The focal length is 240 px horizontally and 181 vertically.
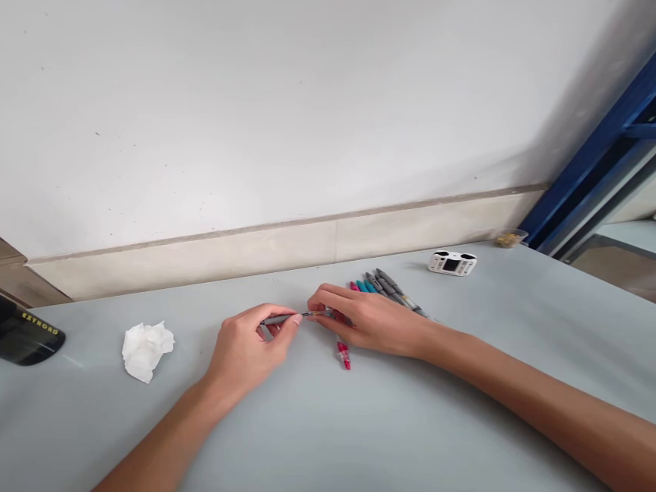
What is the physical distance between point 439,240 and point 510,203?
0.406 feet

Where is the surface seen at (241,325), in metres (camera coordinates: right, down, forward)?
(-0.094, 0.119, 0.255)

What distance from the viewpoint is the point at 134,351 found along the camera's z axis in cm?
27.8

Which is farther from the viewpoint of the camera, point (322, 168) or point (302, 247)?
point (302, 247)

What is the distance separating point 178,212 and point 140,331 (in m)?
0.258

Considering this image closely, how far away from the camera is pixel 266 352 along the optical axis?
26.0 cm

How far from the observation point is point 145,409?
9.56 inches

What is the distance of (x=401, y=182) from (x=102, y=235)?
521 millimetres

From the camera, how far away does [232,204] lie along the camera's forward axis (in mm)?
373

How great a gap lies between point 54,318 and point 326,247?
55.2cm

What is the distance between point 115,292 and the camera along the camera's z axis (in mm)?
425

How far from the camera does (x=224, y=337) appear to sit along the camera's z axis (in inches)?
10.29

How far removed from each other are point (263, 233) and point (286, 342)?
0.237 m

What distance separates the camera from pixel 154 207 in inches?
13.02

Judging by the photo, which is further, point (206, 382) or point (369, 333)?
point (369, 333)

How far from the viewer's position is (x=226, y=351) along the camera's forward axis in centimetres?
24.7

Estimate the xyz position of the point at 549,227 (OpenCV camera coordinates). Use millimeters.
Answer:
(355, -43, 566)

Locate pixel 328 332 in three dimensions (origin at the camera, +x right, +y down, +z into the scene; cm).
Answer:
(-0.2, 15.7, 35.0)

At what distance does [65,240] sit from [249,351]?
0.413m

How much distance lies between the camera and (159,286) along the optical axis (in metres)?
0.446
